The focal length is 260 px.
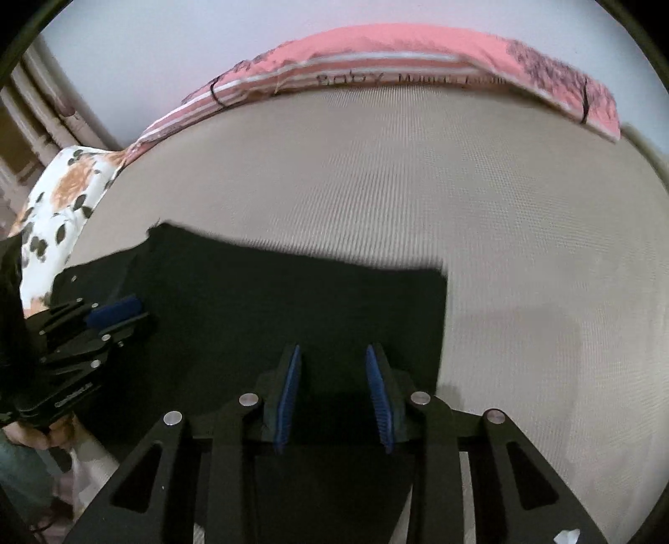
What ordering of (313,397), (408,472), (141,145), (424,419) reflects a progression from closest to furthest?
(424,419) → (408,472) → (313,397) → (141,145)

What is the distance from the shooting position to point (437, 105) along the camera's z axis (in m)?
0.226

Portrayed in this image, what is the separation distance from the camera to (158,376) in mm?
149

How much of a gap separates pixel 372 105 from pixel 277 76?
0.160 meters

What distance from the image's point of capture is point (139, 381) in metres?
0.151

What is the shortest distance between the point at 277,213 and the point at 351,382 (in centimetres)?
14.2

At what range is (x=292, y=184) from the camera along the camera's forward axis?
0.211 metres

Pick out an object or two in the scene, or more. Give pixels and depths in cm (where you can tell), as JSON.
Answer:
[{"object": "pants", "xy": [293, 301], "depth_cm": 15.0}, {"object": "floral pillow", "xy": [63, 201]}]

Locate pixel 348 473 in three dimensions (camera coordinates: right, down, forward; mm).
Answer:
(8, 91, 99)

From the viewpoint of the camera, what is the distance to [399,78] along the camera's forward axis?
0.249 meters

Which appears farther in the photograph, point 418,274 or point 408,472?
point 418,274

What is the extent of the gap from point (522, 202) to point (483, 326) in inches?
4.26

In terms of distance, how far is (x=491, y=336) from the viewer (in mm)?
120

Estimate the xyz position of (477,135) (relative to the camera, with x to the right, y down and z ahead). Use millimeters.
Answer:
(143, -145, 190)

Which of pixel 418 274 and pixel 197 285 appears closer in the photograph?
pixel 418 274

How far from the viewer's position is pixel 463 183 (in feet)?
0.553

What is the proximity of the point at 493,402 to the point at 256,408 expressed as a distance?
115 mm

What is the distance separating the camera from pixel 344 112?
252mm
